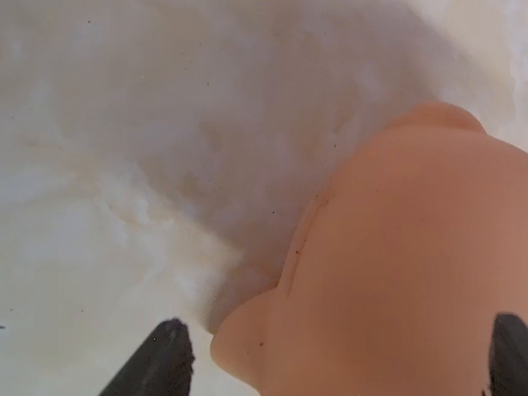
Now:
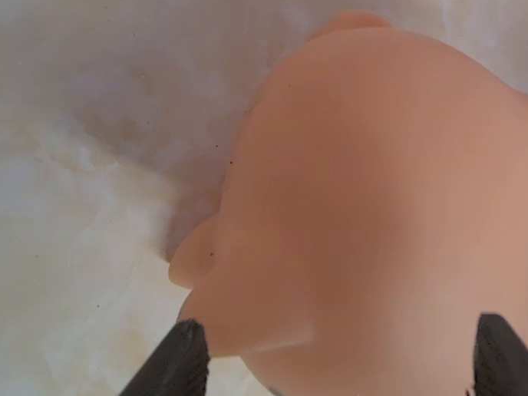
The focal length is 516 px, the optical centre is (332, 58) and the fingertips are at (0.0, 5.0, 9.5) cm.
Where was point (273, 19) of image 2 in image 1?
[346, 83]
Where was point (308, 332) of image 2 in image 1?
out of view
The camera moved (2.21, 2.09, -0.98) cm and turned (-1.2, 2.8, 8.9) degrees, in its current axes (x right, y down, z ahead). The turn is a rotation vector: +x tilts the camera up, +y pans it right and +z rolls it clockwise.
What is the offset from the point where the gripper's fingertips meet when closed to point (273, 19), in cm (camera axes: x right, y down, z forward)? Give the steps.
In image 1: (346, 83)
Lens distortion: small, but non-square pixels can throw off triangulation
Estimated depth ≈ 22.6 cm
Right of the camera = (x - centre x) × depth / focal length = (273 - 332) × 22.6 / 516 = -2.6 cm
Down from the camera = (y - centre y) × depth / focal length = (19 - 58) × 22.6 / 516 = -1.7 cm
Offset = (right, down, depth) - fingertips = (-2.6, -1.7, 22.6) - (0.0, 5.0, 9.5) = (-2.6, -6.7, 13.1) cm
Between the fingers? no
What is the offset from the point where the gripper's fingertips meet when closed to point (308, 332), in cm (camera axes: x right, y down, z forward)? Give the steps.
In image 1: out of view, so can't triangulate
Estimated depth ≈ 12.0 cm
Right of the camera ≈ -0.6 cm
Down from the camera ≈ 6.0 cm
Offset = (right, down, depth) - fingertips = (-0.6, 6.0, 12.0) - (0.0, 5.0, 9.5) = (-0.6, 1.0, 2.5) cm
Between the fingers? no
